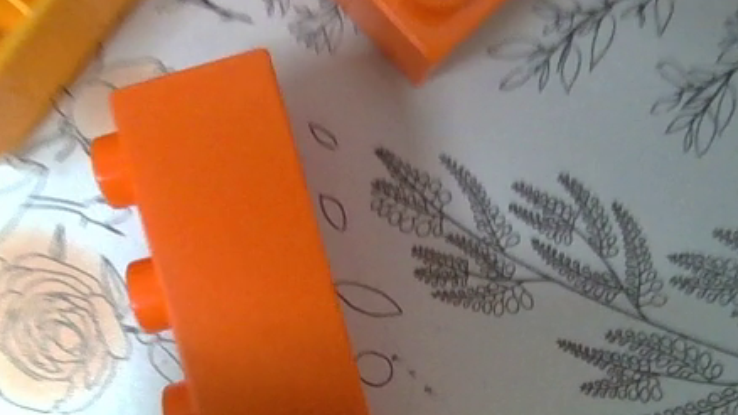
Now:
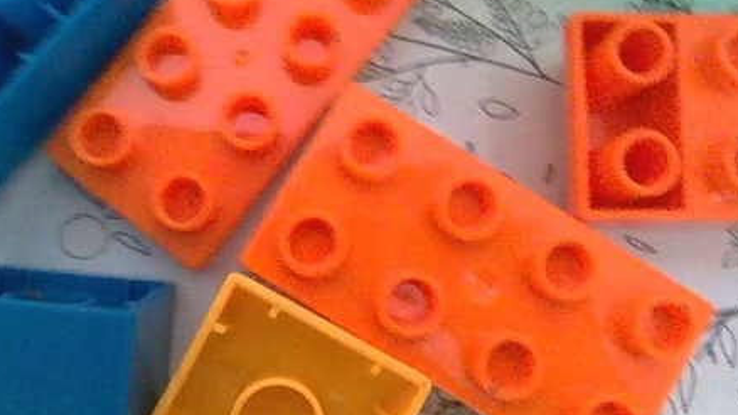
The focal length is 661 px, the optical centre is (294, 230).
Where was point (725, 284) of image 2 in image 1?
out of view
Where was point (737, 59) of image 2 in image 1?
out of view
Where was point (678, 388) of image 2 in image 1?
[591, 42]
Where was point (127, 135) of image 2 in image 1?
out of view
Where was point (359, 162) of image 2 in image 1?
out of view
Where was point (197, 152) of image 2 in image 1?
out of view
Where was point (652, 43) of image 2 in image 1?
out of view
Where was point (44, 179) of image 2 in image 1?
out of view
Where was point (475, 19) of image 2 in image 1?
out of view
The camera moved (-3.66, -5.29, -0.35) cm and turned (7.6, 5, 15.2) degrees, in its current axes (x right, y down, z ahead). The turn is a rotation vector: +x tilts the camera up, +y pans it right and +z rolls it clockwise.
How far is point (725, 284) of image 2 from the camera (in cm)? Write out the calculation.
In image 1: out of view, so can't triangulate
Depth ≈ 11.5 cm
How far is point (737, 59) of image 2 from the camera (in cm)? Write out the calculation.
In image 1: out of view, so can't triangulate
Depth ≈ 9.9 cm
